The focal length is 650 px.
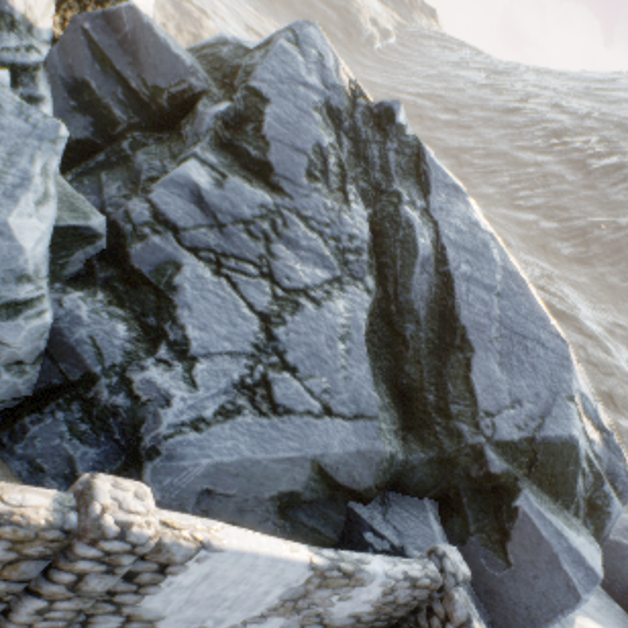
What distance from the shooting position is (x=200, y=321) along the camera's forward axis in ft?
35.9

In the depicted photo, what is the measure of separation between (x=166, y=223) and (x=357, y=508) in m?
5.97

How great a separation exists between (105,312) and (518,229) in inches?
2639

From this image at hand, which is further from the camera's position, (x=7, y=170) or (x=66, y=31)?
(x=66, y=31)

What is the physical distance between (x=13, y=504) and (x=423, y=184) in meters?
11.8

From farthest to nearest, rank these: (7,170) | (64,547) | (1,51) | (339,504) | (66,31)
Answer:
(66,31) → (1,51) → (339,504) → (7,170) → (64,547)

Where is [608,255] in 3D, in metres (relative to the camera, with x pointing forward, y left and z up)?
(72.36, -34.50, 6.95)

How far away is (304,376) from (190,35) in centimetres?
6916

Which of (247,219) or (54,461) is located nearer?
(54,461)

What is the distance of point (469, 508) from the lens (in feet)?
40.3

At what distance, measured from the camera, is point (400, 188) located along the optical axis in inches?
602

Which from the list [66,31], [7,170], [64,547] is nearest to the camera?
[64,547]

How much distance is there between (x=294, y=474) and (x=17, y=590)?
4.73 m

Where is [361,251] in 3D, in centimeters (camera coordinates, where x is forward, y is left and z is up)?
(1355, -107, 123)

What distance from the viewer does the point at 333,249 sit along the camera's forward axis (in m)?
13.2

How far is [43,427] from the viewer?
1040 cm

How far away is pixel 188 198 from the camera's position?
1240cm

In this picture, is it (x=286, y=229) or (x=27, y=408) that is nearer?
(x=27, y=408)

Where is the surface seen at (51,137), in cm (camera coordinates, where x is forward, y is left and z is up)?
(1114, 374, 255)

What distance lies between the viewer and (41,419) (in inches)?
412

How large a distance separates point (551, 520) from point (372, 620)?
430 centimetres

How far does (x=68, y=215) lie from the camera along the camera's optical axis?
1156 cm

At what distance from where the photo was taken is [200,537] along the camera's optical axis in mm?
7021
